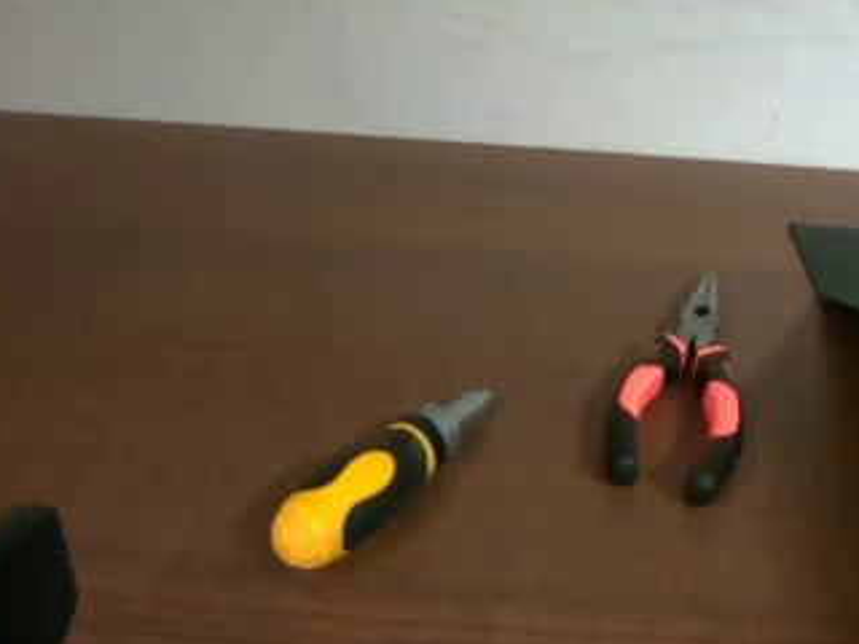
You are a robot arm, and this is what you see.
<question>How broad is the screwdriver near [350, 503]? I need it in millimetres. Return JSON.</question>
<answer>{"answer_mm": 24}</answer>
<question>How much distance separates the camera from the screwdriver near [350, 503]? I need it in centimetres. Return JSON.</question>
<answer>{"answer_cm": 28.8}</answer>
